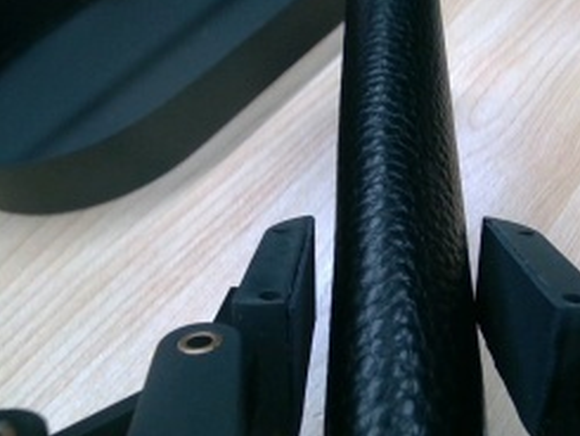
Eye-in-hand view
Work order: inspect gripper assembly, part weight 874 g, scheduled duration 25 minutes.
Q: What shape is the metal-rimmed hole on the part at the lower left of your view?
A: Round
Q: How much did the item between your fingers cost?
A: I can't tell its price from the photo.
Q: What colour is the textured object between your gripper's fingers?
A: Black
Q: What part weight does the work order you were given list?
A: The work order lists a part weight of 874 g.
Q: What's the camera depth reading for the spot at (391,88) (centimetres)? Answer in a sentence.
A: I'd say 10.9 centimetres.
